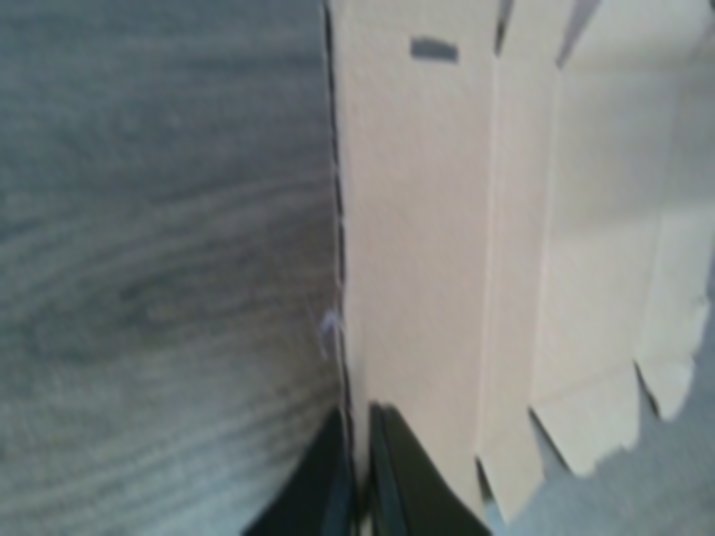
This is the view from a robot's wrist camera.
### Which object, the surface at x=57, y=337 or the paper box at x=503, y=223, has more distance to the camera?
Of the surface at x=57, y=337 and the paper box at x=503, y=223, the one sitting further away is the paper box at x=503, y=223.

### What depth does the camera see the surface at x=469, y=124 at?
From the look of it, the surface at x=469, y=124 is 19 cm from the camera.

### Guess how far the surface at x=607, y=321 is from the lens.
The estimated depth of the surface at x=607, y=321 from the camera is 25 cm.

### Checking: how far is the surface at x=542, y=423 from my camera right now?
The surface at x=542, y=423 has a depth from the camera of 24 cm.

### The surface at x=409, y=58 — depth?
In camera coordinates, the surface at x=409, y=58 has a depth of 18 cm.

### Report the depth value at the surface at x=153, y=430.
The surface at x=153, y=430 lies at roughly 19 cm from the camera.

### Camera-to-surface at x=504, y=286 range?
The depth at the surface at x=504, y=286 is 21 cm.

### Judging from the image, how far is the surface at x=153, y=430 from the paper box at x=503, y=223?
Going straight from the surface at x=153, y=430 to the paper box at x=503, y=223 covers 18 cm.

